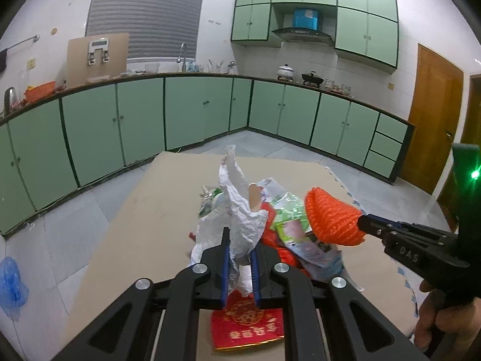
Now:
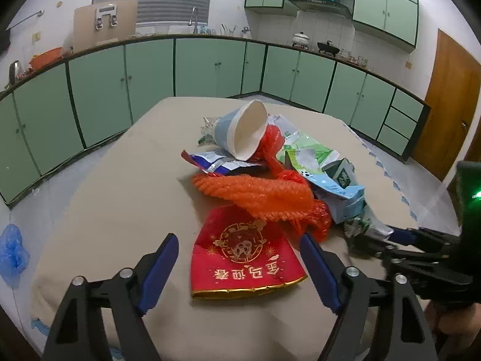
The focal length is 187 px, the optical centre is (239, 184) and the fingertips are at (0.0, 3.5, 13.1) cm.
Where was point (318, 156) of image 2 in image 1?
[303, 224]
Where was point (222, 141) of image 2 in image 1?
[221, 219]
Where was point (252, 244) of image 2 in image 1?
[255, 312]
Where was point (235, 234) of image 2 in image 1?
[242, 307]
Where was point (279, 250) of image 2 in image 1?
[276, 314]
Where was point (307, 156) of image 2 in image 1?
[293, 226]
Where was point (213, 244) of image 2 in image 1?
[226, 314]
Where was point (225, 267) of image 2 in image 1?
[236, 330]
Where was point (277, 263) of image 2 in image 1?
[275, 323]
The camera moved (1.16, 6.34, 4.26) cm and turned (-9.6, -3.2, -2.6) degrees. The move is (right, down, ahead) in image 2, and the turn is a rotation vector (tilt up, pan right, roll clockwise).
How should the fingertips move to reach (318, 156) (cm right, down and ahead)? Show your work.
Same point in image 1: (303, 224)
Lens distortion: too large to triangulate
Estimated depth: about 30.4 cm
Right of the camera: about 13.9 cm
Down from the camera: about -4.9 cm
Offset = (right, down, depth) - fingertips = (13.9, -4.9, 30.4) - (0.0, 3.5, 13.1) = (13.9, -8.4, 17.3) cm
Would the fingertips close on that exact spot? no
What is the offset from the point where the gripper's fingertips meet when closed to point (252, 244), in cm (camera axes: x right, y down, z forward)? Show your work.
Same point in image 1: (255, 312)
Lens distortion: too large to triangulate
Estimated depth: about 15.2 cm
Right of the camera: about 1.1 cm
Down from the camera: about 5.1 cm
Offset = (right, down, depth) - fingertips = (1.1, 5.1, 15.2) - (0.0, 3.5, 13.1) = (1.1, 1.6, 2.1) cm
Would the fingertips close on that exact spot? no
